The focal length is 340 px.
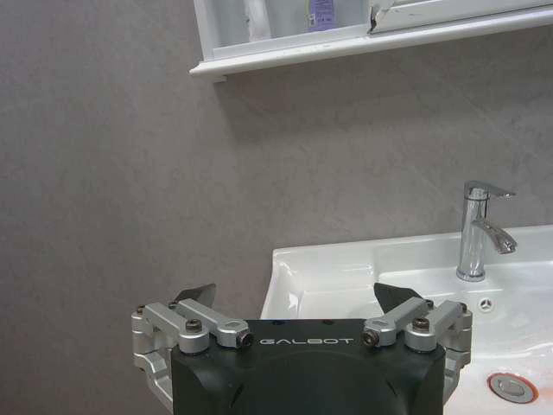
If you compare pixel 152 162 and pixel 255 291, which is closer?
pixel 152 162

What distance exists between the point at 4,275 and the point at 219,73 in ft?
2.563

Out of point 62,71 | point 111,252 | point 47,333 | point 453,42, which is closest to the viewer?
point 453,42

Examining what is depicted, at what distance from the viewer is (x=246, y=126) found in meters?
0.692

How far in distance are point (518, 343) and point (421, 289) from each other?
0.184 m

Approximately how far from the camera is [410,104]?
25.50 inches

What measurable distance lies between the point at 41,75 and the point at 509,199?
998mm

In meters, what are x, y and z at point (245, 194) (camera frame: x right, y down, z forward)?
(-0.068, -0.040, 0.735)

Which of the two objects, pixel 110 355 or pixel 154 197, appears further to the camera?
pixel 110 355

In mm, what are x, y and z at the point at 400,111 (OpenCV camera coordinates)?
(237, -196, 653)

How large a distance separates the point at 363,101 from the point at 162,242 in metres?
0.536

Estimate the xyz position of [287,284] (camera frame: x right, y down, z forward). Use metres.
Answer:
(0.020, 0.145, 0.694)

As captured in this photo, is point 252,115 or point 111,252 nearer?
point 252,115

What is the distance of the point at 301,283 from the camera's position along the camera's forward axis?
2.313ft

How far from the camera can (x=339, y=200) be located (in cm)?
71.7

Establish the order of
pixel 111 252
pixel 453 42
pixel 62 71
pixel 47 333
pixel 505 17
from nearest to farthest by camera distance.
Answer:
pixel 505 17 < pixel 453 42 < pixel 62 71 < pixel 111 252 < pixel 47 333

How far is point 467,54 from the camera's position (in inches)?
24.17

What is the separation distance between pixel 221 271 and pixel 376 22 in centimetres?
58.6

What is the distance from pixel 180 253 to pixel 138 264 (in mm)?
111

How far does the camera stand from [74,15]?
0.666 m

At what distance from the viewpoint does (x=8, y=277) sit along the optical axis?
2.837ft

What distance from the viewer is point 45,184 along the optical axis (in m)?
0.778

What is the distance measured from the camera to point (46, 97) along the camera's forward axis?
71.9 centimetres
